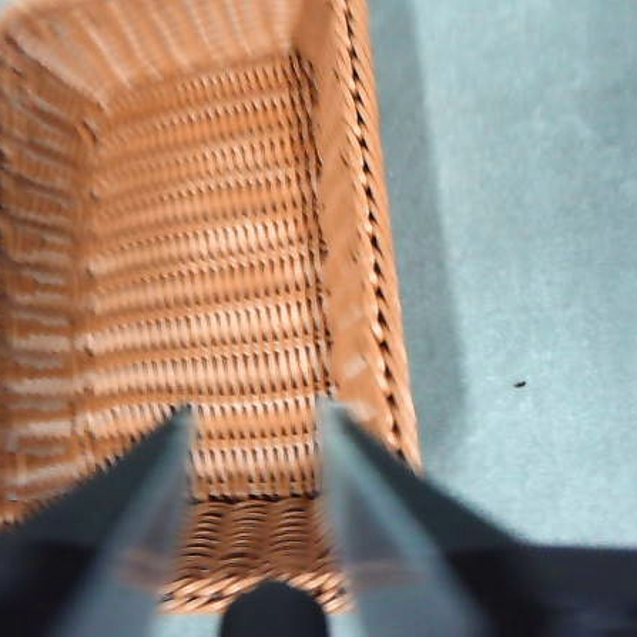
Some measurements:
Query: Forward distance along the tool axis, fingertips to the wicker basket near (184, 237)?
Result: ~20.8 centimetres.
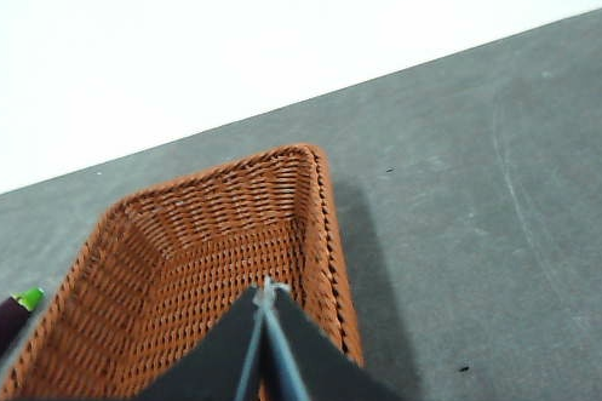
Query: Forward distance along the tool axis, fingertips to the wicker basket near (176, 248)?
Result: ~30.8 centimetres.
